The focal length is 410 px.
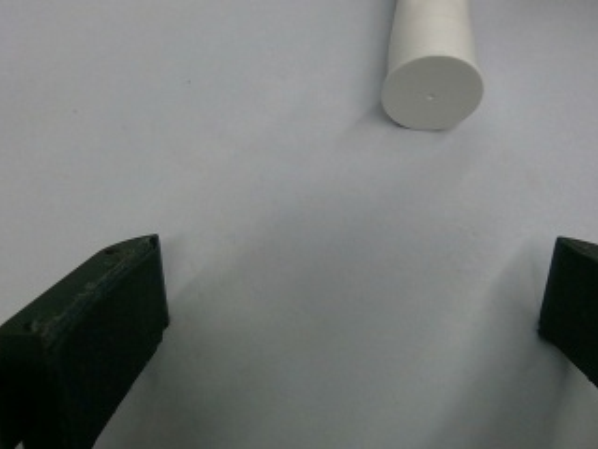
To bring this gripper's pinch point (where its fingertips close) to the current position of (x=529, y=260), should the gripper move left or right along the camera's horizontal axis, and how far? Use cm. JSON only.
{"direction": "right", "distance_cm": 4.6}

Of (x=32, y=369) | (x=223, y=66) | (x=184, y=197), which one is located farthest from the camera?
(x=223, y=66)

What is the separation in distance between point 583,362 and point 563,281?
0.050 ft

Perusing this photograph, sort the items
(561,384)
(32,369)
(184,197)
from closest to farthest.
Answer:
1. (32,369)
2. (561,384)
3. (184,197)

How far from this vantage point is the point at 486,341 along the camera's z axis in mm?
96

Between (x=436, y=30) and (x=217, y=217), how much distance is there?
3.05 inches

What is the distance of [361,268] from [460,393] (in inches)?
1.47

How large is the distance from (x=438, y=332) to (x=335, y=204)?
0.04 meters

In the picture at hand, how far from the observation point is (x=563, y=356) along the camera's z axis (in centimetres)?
9.3

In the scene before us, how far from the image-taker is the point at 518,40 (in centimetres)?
13.9

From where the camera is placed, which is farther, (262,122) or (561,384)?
(262,122)

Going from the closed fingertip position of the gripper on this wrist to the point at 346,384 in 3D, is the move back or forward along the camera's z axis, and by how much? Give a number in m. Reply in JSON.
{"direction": "back", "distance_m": 0.020}

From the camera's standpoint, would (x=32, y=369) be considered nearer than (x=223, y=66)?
Yes

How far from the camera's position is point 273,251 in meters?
0.11

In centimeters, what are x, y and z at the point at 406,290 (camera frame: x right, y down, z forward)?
(2.7, 1.7, 10.2)

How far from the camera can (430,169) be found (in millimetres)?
118

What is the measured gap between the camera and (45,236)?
0.11 m

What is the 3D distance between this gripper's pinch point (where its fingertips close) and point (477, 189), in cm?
4.0

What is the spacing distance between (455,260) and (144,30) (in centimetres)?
13.2

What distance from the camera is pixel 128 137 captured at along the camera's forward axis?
0.13 meters

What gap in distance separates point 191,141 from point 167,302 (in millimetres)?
50

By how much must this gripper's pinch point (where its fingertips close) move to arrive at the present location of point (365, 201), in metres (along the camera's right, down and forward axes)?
(0.004, -0.014, 0.001)

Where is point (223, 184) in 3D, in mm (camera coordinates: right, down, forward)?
(-22, -12, 118)

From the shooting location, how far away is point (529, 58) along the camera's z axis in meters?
0.14

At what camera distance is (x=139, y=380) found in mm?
96

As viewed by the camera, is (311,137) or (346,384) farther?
(311,137)

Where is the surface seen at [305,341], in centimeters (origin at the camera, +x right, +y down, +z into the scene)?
(0.2, 2.8, 9.8)
